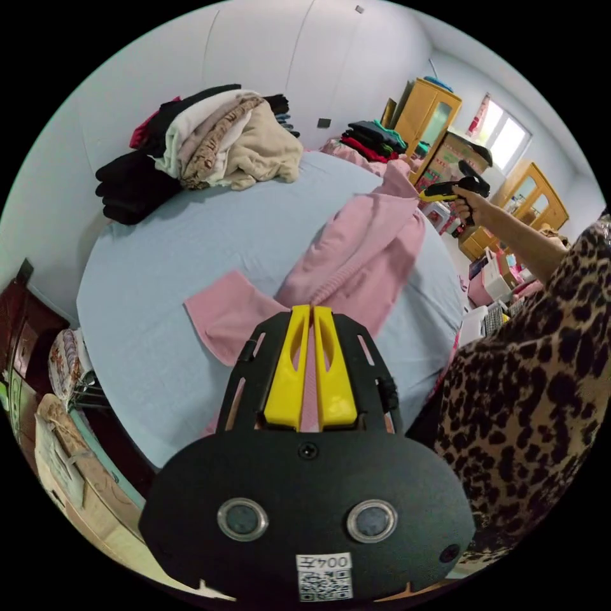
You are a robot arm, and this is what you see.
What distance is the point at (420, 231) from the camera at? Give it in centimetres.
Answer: Relative to the camera, the point at (420, 231) sits at a depth of 56.5 centimetres.
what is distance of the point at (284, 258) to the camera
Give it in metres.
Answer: The depth of the point at (284, 258) is 0.405 metres.
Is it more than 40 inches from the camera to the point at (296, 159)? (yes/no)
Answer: no
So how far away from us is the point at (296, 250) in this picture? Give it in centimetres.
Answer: The distance from the camera to the point at (296, 250) is 42.1 centimetres.
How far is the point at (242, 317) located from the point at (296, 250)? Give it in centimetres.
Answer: A string stretched from the point at (242, 317) to the point at (296, 250) would measure 20.8 centimetres.
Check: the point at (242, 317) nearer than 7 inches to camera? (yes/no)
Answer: no
